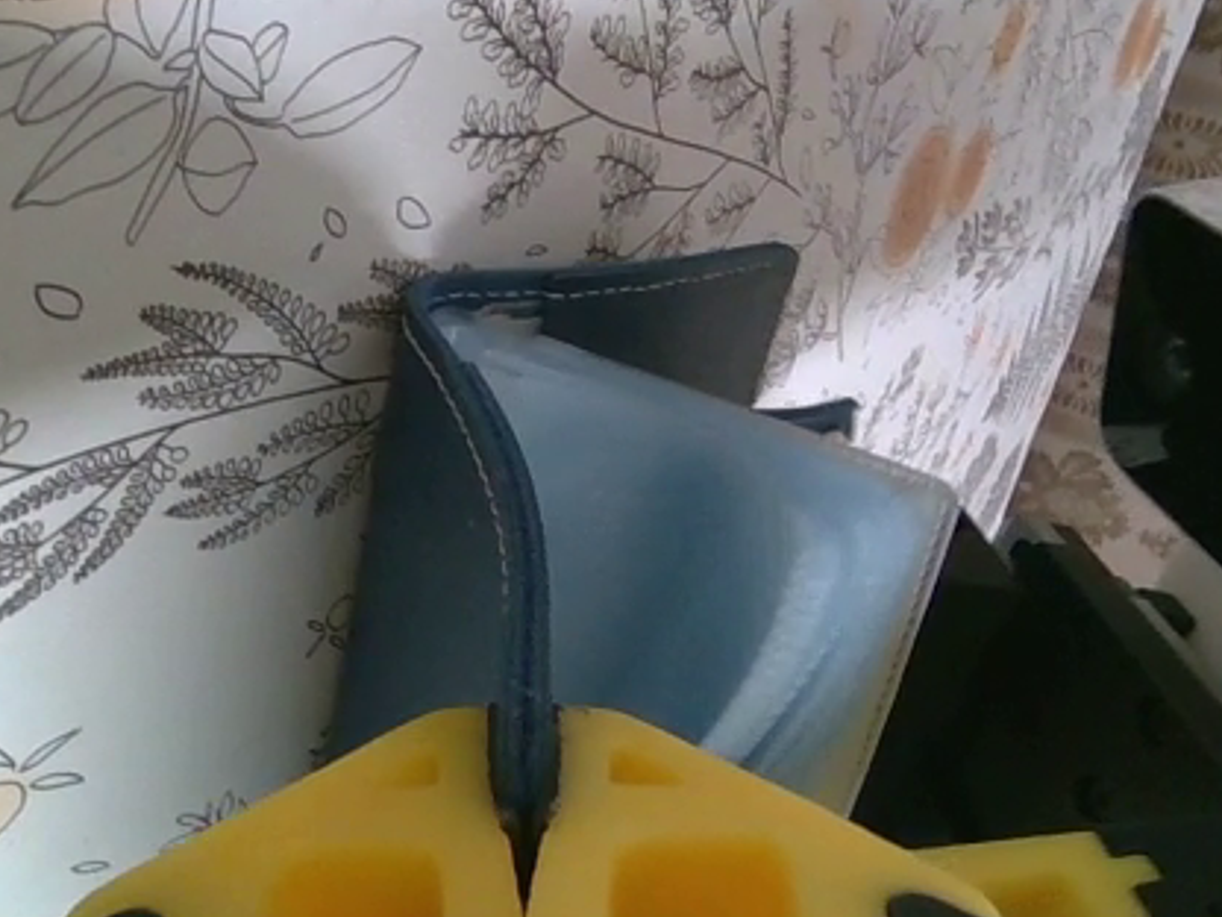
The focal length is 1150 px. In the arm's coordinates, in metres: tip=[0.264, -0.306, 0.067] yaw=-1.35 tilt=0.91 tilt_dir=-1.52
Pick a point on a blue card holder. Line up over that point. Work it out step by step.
Blue card holder: at (433, 556)
Spot straight below the gripper: (126, 513)
Gap right in the image ~ 0.025 m
Gap up in the image ~ -0.015 m
Image right, in the arm's axes = (cos(yaw), sin(yaw)) = (cos(-1.35), sin(-1.35)) = (0.219, -0.976)
Image up, in the arm's axes = (-sin(yaw), cos(yaw)) = (0.976, 0.219)
Move = gap right * image right + gap up * image up = 0.025 * (0.219, -0.976) + (-0.015) * (0.976, 0.219) = (-0.009, -0.028) m
Target = tip + move = (0.264, -0.306) + (-0.009, -0.028) = (0.255, -0.334) m
Length of the move = sqrt((-0.009)**2 + (-0.028)**2) = 0.029 m
Already lined up (within 0.02 m)? 0.029 >= 0.02, so no
